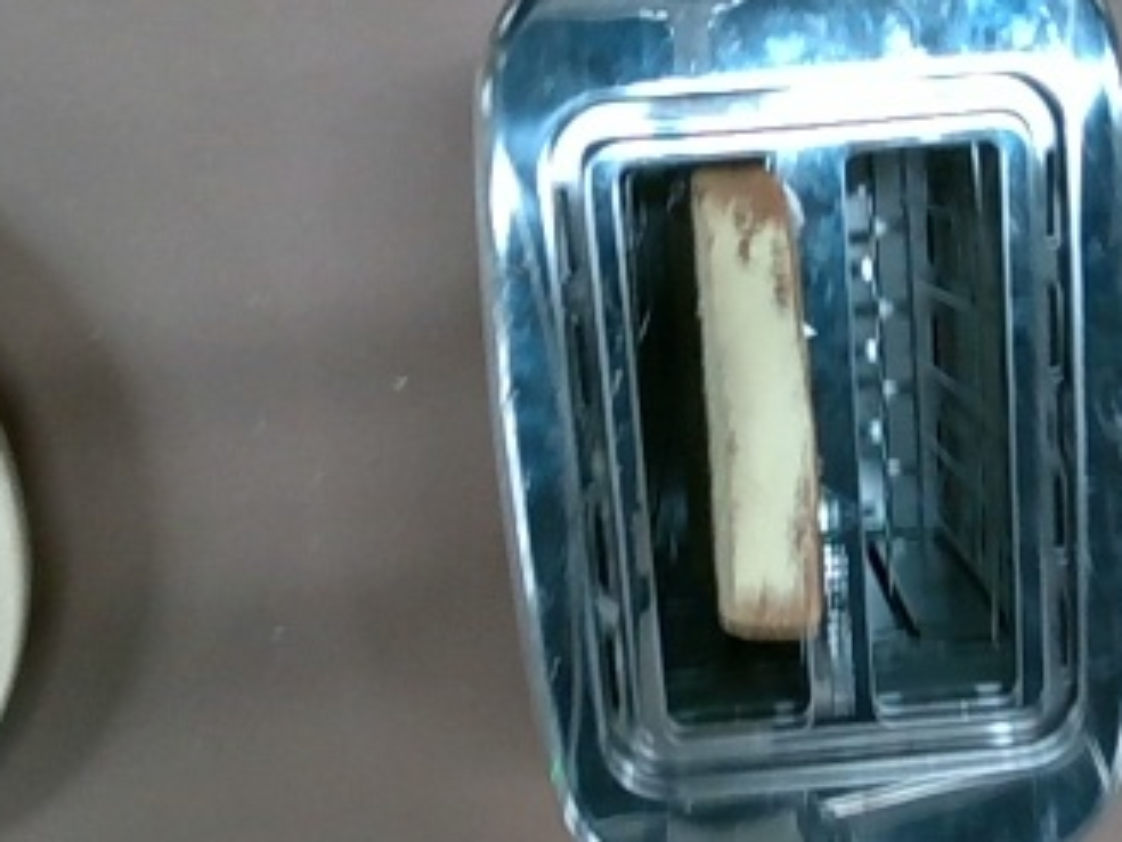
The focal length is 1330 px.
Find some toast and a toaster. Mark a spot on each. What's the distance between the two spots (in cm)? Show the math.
Toast: pixel (761, 405), depth ≈ 28.2 cm
Toaster: pixel (805, 11), depth ≈ 29.5 cm
Offset across the image ≈ 8.8 cm
Depth offset = 29.5 − 28.2 = 1.3 cm
Straight-line distance = √(offset across the image² + depth offset²) = √(8.8² + 1.3²) = 8.9 cm
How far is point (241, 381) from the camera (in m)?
0.49
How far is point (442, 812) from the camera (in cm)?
52.6
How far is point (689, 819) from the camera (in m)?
0.33
